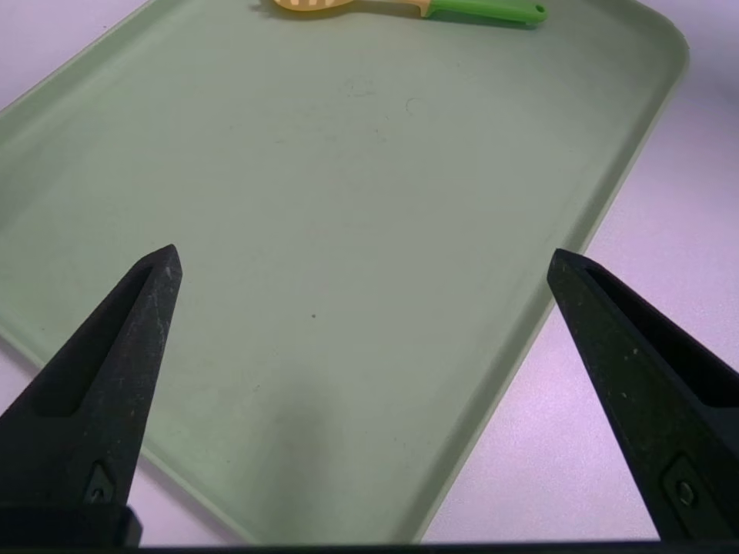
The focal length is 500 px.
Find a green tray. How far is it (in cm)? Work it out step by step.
Location: (368, 152)
Endpoints: (75, 58), (538, 326)
Span in pixels = √((538 - 75)² + (326 - 58)²) = 535 px
True span ≈ 27.3 cm
Distance = focal length · true span / span in pixels = 500 · 27.3 / 535 = 25.5 cm
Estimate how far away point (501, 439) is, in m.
0.216
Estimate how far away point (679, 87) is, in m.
0.307
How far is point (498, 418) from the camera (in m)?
0.220
